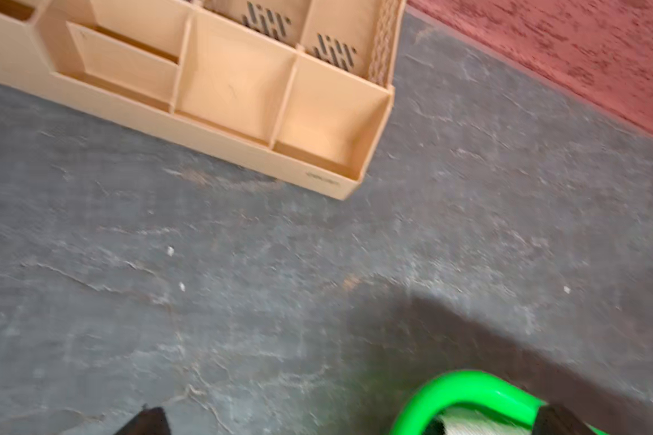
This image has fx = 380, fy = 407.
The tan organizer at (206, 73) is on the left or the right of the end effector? left
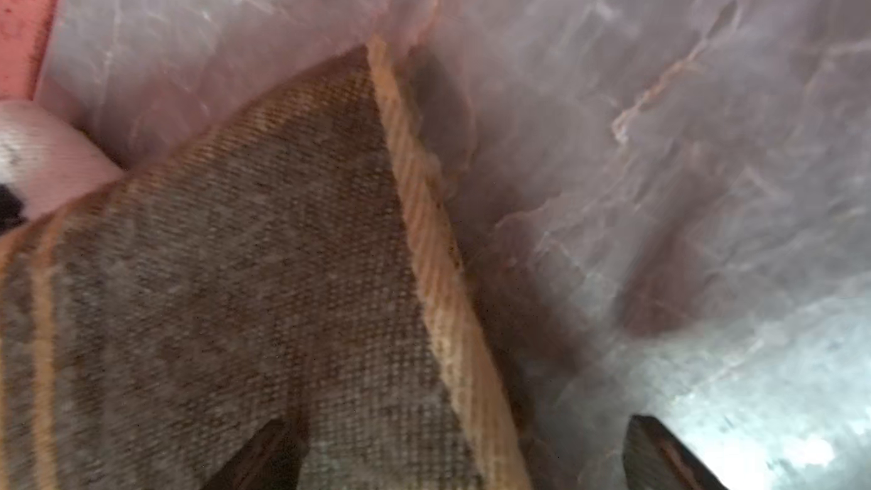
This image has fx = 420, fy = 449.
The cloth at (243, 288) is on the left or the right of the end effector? left
